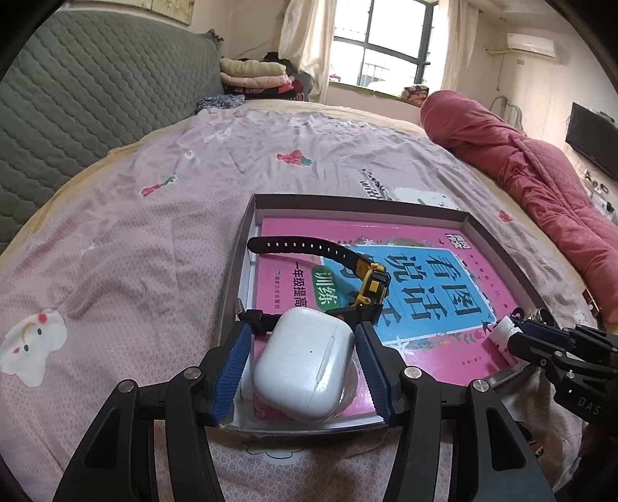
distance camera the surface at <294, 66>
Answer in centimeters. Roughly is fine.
around 181cm
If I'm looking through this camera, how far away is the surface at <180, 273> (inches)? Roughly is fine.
around 7in
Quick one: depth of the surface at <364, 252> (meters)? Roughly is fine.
around 0.23m
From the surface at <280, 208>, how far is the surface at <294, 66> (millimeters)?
around 2512mm
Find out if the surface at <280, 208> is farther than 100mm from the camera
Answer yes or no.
yes
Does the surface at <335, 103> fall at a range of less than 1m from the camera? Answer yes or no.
no
